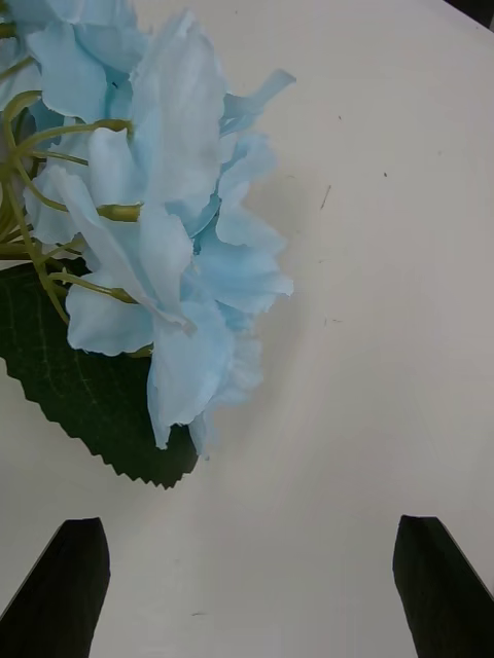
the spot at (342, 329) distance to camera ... 7.7 in
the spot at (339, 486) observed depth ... 8.0 in
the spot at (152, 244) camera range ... 3.4 in
